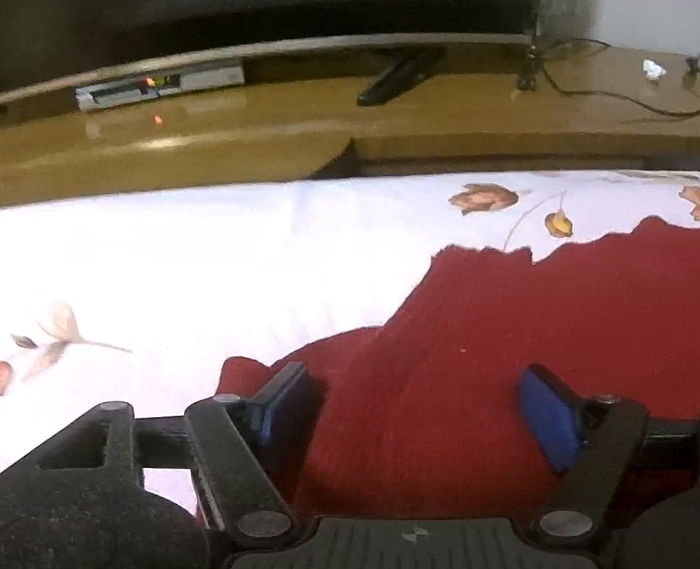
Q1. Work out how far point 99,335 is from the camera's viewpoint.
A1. ~0.205 m

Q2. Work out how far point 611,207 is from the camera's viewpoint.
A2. ~0.249 m

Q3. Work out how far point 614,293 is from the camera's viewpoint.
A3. ~0.181 m

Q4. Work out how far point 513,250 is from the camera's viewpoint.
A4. ~0.226 m

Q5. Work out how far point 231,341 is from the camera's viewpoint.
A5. ~0.199 m

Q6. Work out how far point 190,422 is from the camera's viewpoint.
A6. ~0.095 m

